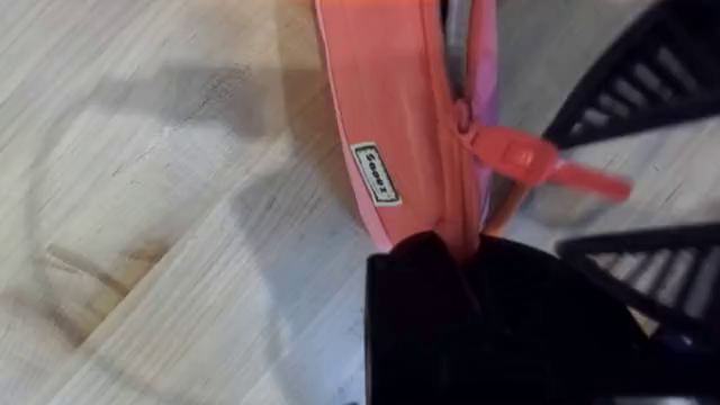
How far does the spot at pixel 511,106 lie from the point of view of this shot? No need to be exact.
about 271 mm
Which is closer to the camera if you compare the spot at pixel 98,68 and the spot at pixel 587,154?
the spot at pixel 98,68
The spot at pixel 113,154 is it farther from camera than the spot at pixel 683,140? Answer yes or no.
no
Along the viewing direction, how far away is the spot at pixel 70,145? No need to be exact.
about 210 mm
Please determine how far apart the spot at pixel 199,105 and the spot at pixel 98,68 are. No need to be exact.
about 51 mm
